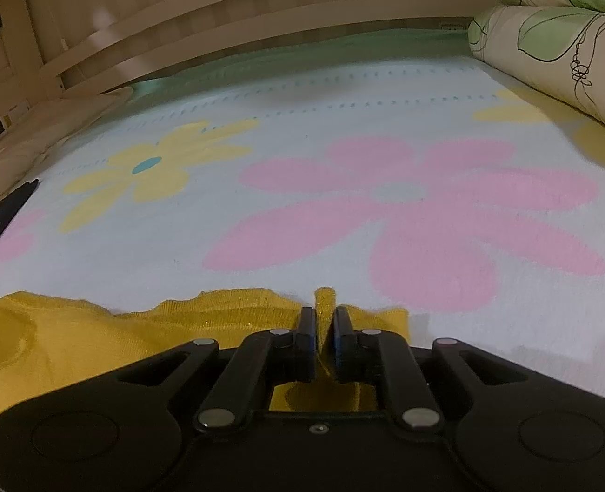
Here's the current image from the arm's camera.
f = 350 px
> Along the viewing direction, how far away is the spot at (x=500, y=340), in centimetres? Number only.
13.6
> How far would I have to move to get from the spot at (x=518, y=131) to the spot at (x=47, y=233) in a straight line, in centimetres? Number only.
53.6
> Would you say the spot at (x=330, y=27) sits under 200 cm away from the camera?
yes
